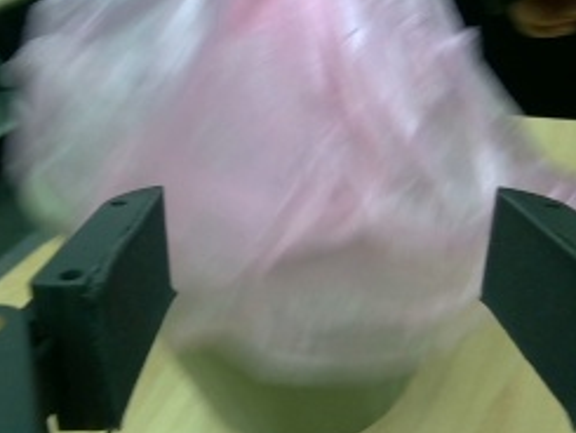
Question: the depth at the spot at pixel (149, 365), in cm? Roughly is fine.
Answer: 39 cm, roughly.

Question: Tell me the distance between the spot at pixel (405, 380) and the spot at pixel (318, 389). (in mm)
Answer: Looks like 82 mm.

